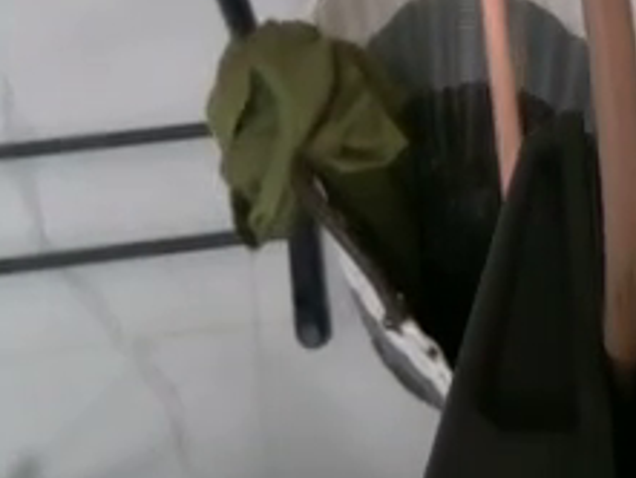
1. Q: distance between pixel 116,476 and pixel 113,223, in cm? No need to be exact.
29 cm
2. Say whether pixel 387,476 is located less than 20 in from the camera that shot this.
No
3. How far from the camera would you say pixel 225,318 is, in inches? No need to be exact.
45 in
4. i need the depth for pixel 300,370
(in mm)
1108 mm
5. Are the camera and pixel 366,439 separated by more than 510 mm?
Yes
